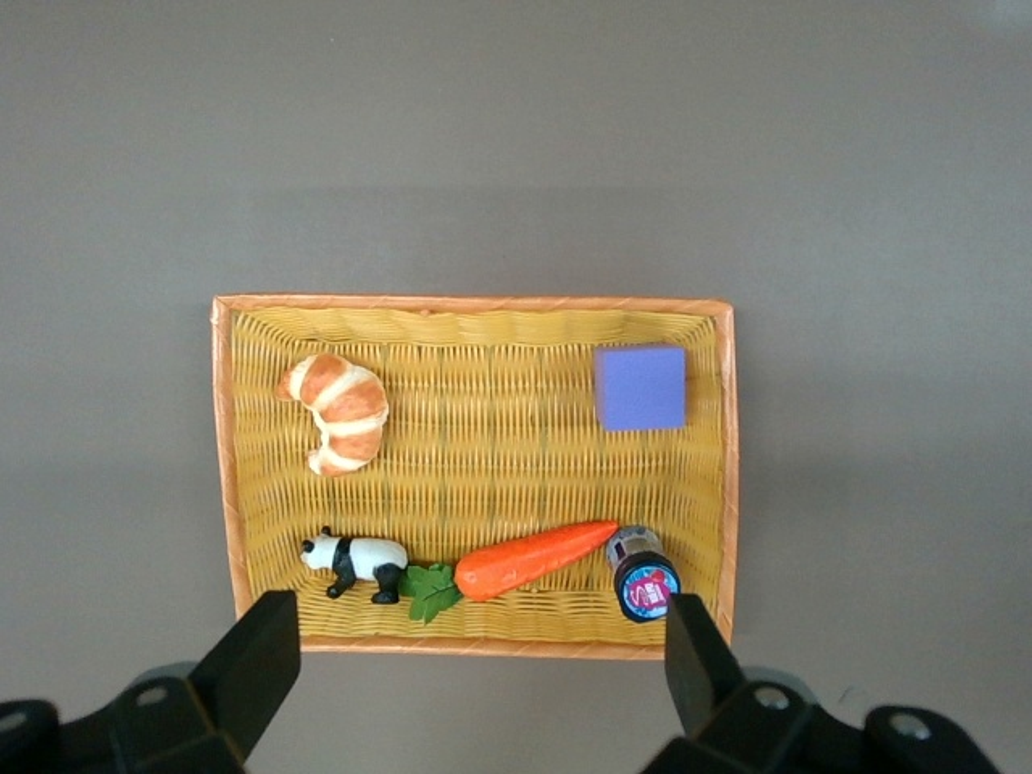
Sweeping your gaze from the left side of the picture, which of the purple cube at <639, 379> or the croissant would you notice later? -> the purple cube
Along the image's horizontal, which way should someone push the purple cube at <639, 379> to move it toward the croissant, left or right? -> left
